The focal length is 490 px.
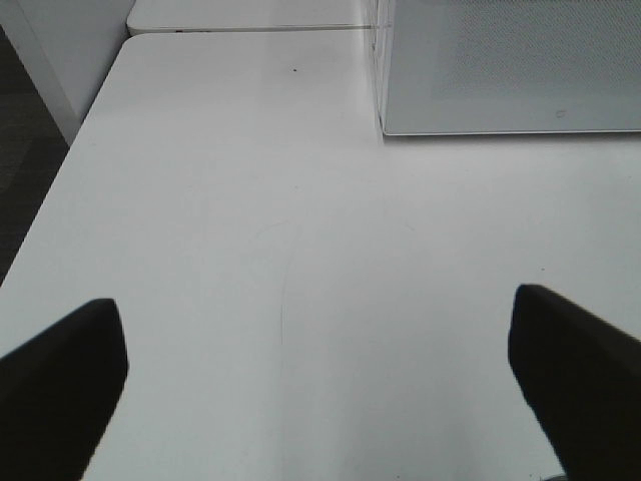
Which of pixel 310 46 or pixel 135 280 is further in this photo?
pixel 310 46

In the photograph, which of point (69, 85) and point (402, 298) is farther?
point (69, 85)

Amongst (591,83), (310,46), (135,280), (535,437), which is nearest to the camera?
(535,437)

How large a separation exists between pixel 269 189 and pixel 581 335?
1.385 feet

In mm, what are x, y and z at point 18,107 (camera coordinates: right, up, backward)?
(-1020, 376, -1696)

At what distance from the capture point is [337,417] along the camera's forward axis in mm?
352

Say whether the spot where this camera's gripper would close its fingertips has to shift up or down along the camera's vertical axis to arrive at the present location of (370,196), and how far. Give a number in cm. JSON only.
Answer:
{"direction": "up", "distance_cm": 5.3}

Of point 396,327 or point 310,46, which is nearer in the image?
point 396,327

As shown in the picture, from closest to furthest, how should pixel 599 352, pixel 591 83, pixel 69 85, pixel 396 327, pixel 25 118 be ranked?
pixel 599 352 → pixel 396 327 → pixel 591 83 → pixel 69 85 → pixel 25 118

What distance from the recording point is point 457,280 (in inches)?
16.62

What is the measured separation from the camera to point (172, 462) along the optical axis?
33.7 centimetres

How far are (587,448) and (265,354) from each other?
12.28 inches

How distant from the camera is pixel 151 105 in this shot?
0.602 m

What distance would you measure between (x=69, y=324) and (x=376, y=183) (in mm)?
416

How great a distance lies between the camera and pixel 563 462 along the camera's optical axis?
10.3 centimetres

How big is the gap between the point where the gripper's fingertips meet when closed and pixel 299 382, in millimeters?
264

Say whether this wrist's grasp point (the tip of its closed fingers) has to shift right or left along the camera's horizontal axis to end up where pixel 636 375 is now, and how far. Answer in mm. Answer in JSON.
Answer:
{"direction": "right", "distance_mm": 51}

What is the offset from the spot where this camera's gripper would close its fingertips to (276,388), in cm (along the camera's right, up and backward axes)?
(-3.1, -9.4, -24.6)

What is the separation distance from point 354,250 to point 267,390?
14.5cm

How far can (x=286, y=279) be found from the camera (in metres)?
0.429

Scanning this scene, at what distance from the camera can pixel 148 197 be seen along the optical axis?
501 millimetres

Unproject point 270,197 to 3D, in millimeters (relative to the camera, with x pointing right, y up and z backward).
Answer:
(-48, 21, -494)

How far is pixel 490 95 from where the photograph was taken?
19.03 inches

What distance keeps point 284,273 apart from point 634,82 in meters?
0.372

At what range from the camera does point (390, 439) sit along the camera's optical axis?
34.1 cm

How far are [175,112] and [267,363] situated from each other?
0.344m

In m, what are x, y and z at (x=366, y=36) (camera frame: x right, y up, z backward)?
(0.065, 0.251, -0.684)
